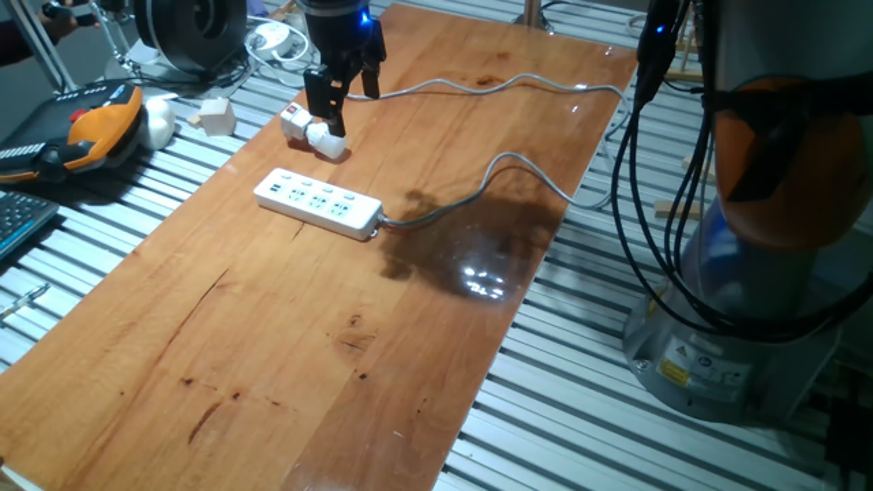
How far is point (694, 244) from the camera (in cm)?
69.5
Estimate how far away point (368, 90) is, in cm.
86.3
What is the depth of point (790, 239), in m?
0.51
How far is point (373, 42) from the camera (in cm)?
82.1
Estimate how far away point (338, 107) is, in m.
0.78
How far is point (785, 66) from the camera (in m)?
0.47
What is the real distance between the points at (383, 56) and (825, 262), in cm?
57.3
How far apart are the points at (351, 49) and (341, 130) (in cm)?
10.9
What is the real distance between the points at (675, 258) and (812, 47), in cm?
30.4
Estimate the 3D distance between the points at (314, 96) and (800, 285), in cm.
57.6
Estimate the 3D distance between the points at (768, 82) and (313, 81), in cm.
47.9
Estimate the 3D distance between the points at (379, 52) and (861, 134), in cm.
56.0
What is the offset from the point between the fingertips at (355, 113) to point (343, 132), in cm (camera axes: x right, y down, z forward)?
-1.1, 3.2, -3.5
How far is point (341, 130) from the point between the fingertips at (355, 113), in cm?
5.1
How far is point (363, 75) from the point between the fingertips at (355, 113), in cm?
5.3
